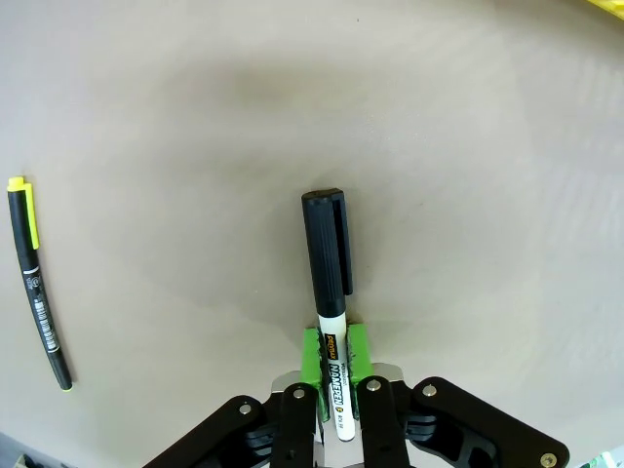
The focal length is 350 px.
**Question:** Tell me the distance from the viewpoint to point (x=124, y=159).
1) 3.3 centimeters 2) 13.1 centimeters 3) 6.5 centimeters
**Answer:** 2

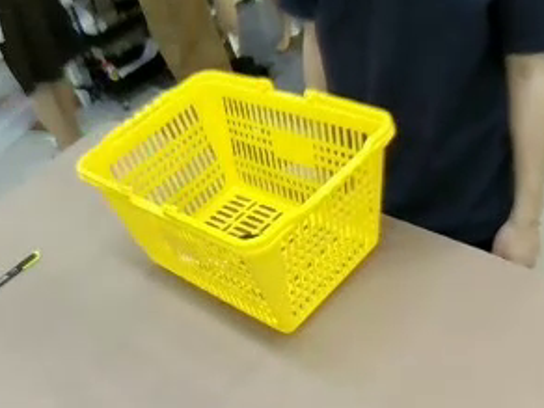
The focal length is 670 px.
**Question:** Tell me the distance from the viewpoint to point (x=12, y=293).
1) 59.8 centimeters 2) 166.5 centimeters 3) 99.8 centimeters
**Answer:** 3

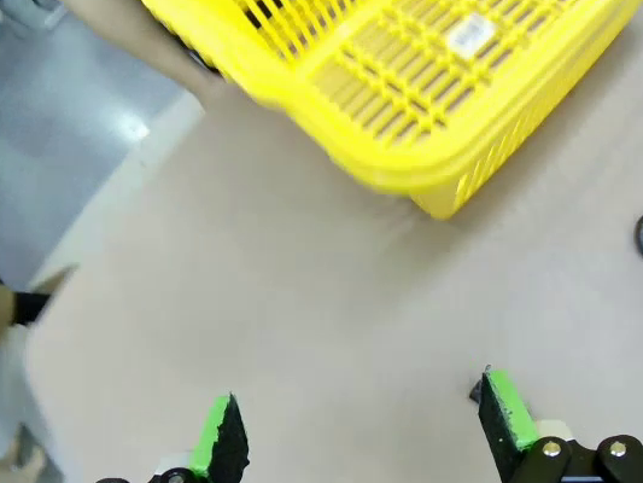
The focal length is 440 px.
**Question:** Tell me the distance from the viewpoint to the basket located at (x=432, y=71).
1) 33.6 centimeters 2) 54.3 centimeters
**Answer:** 1

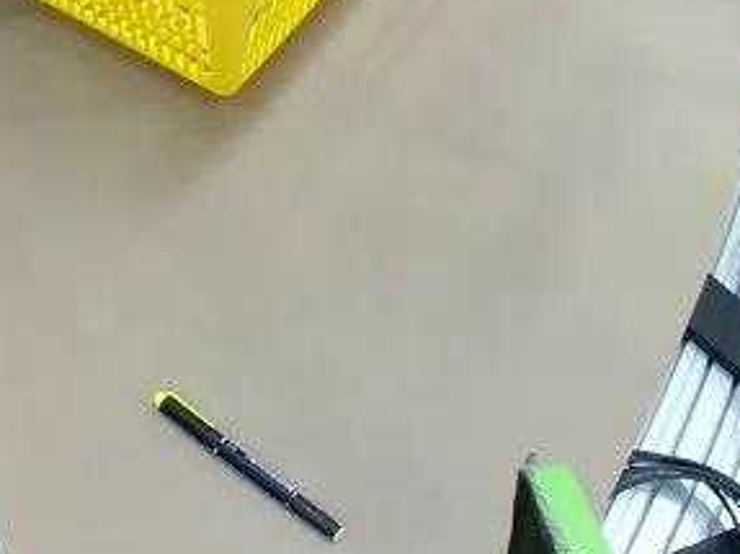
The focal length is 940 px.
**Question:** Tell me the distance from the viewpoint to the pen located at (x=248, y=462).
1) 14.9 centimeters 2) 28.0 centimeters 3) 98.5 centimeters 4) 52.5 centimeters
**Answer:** 4

